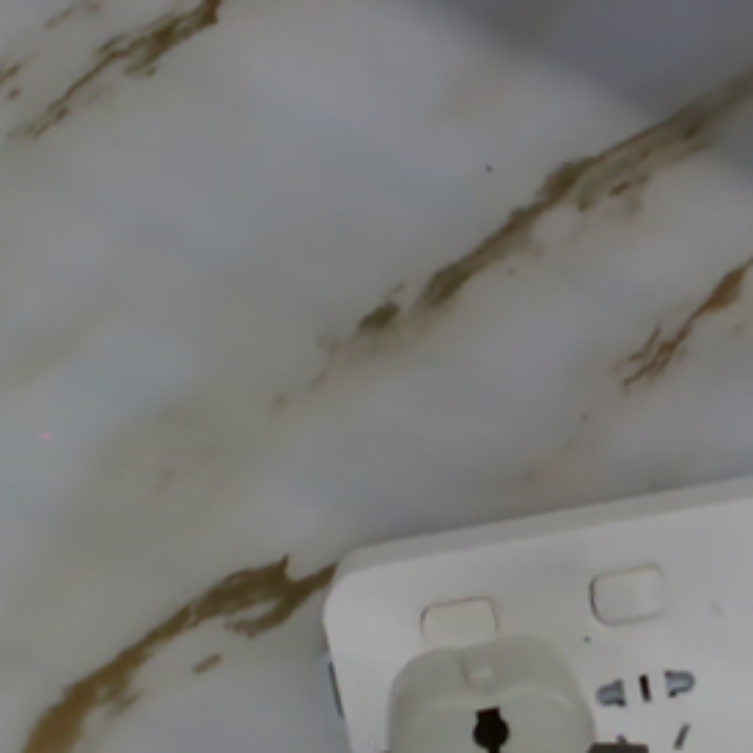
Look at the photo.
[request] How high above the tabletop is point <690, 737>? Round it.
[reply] roughly 0.03 meters
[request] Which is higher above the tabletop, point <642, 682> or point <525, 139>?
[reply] point <642, 682>
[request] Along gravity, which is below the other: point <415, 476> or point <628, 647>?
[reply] point <415, 476>
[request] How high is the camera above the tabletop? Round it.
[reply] roughly 0.32 meters
